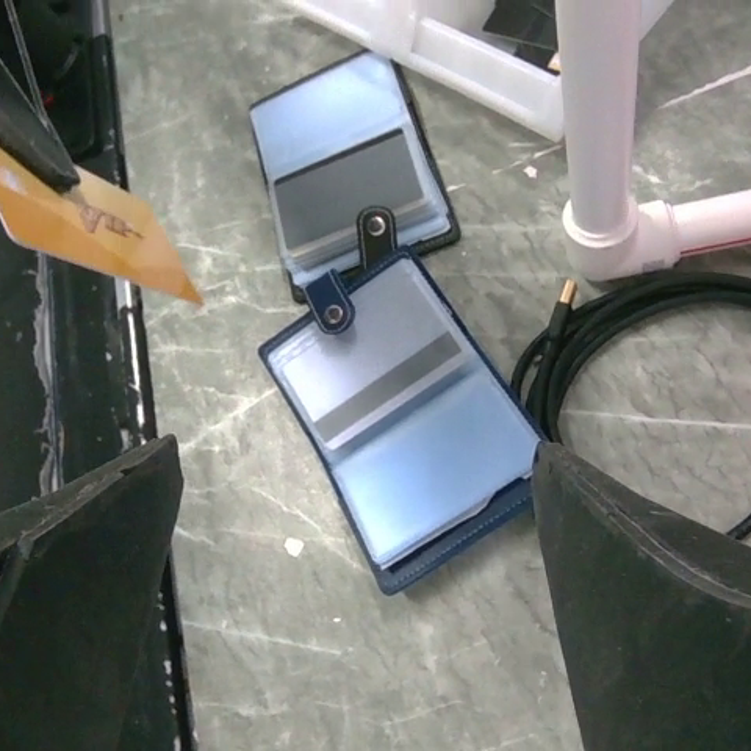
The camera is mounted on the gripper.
1. Does the black-edged folio at pixel (352,165) lie farther from the camera than the gold-orange credit card at pixel (79,227), or closer to it?
farther
2. Relative to the gripper, is the gold-orange credit card at pixel (79,227) on the right or the left in this photo?
left
3. The black-edged folio at pixel (352,165): which way does the gold-orange credit card at pixel (79,227) have to move to get there, right or left?
right
